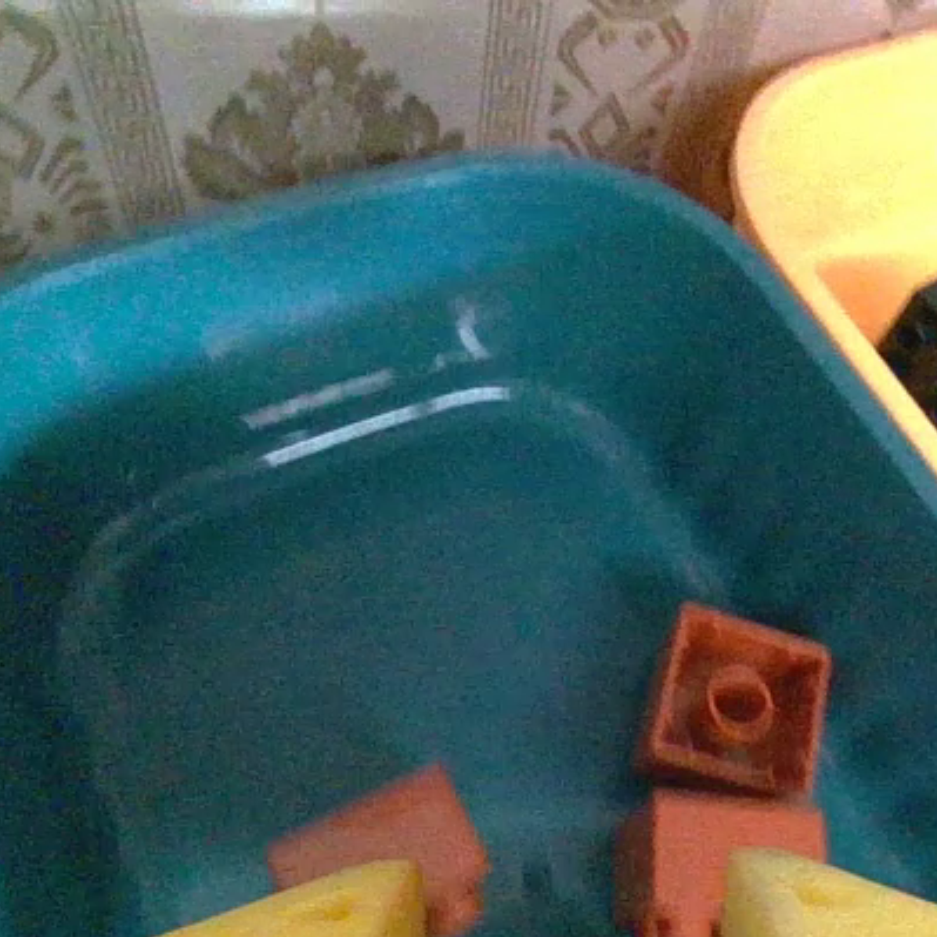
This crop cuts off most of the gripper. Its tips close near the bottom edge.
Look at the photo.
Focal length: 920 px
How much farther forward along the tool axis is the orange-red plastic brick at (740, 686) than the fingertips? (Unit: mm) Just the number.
86
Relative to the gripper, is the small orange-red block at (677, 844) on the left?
Nope
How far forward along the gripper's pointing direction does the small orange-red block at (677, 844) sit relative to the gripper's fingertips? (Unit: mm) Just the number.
51
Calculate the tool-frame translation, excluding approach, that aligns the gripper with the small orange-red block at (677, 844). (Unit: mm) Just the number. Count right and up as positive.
(+19, -40)
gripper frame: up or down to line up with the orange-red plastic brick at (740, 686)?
down
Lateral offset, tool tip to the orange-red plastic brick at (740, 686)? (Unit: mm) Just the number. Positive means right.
+35
